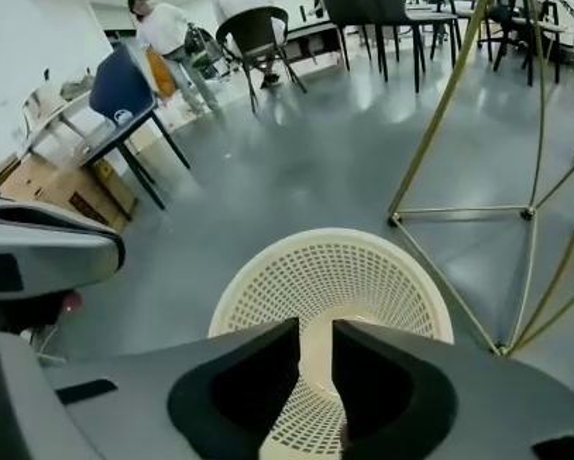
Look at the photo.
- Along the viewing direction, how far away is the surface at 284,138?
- about 42.4 in
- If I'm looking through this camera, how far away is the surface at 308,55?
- about 73.8 in
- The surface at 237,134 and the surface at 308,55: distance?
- about 57.2 in
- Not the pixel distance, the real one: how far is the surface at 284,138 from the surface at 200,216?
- about 22.9 in
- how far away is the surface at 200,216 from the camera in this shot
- about 35.5 in
